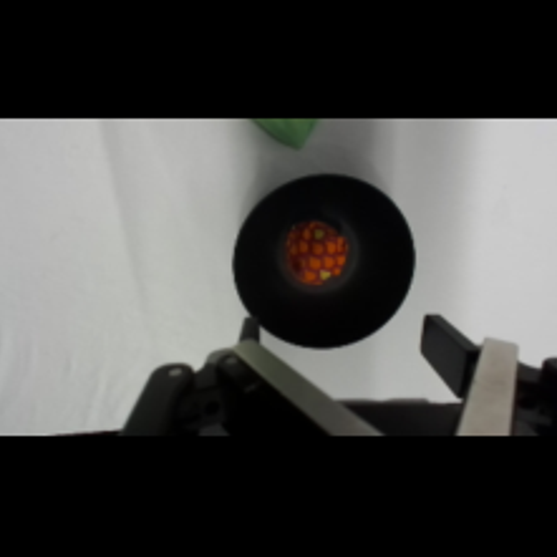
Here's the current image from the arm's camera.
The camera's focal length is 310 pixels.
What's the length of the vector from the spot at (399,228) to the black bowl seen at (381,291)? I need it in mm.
72 mm

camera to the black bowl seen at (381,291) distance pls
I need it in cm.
33.1 cm

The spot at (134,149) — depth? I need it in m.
0.324 m

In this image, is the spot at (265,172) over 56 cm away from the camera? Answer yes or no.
no

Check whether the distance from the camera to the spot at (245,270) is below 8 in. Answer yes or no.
no

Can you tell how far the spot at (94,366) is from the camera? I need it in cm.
39.7 cm

